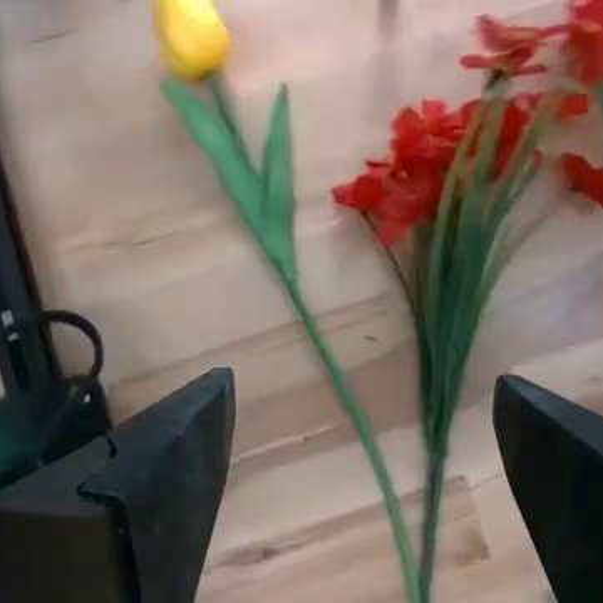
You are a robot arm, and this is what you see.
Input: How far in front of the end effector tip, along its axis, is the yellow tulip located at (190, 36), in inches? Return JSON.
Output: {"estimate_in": 7.3}
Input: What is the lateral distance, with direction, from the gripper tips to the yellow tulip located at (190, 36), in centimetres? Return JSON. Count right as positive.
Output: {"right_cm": -7.3}
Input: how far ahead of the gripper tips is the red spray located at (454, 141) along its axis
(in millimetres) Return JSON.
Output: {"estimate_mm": 175}
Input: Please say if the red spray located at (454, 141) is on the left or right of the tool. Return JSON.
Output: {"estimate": "right"}
